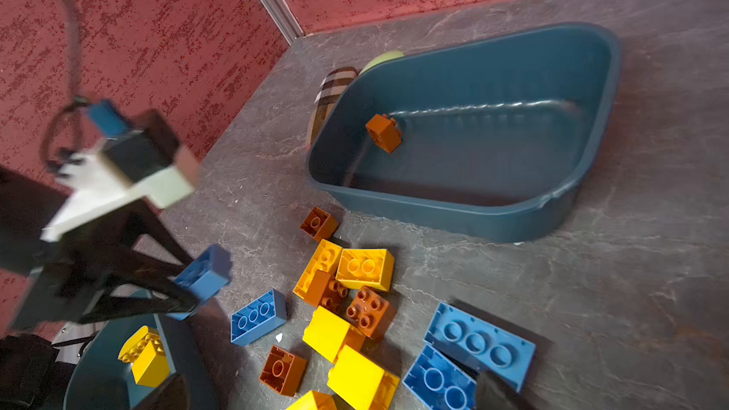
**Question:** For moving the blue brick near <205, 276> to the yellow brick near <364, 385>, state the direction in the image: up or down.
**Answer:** down

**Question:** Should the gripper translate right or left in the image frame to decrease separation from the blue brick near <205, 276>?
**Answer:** left

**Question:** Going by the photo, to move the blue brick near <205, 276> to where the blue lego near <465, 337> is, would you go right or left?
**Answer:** right

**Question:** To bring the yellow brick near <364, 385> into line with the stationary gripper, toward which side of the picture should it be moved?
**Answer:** left

